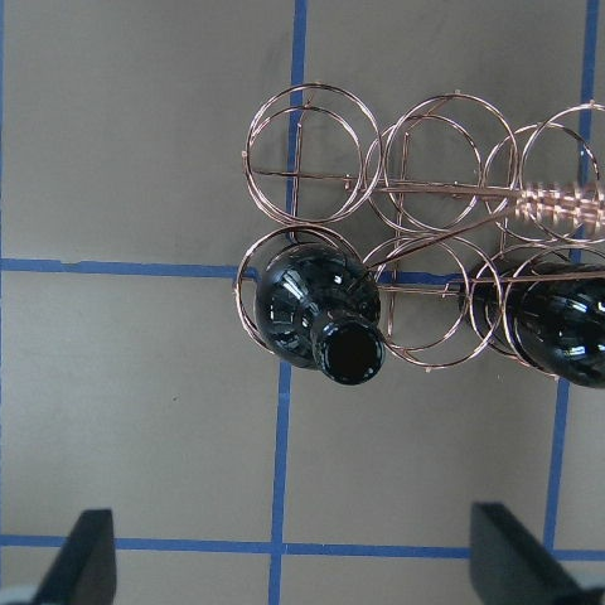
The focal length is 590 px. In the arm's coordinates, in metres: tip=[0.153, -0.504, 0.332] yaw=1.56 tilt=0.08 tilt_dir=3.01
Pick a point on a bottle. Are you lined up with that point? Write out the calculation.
Bottle: at (315, 290)
Where the gripper would land: (256, 359)
Gap right in the image ≈ 0.028 m
Gap up in the image ≈ 0.059 m
Image right, in the arm's axes = (cos(yaw), sin(yaw)) = (cos(1.56), sin(1.56)) = (0.011, 1.000)
Image up, in the arm's axes = (-sin(yaw), cos(yaw)) = (-1.000, 0.011)
Move = gap right × image right + gap up × image up = 0.028 × (0.011, 1.000) + 0.059 × (-1.000, 0.011) = (-0.059, 0.029) m
Goal = tip + move = (0.153, -0.504) + (-0.059, 0.029) = (0.094, -0.475) m
Distance to move = √((-0.059)² + 0.029²) = 0.066 m
Lined up (within 0.02 m)? 0.066 ≥ 0.02, so no
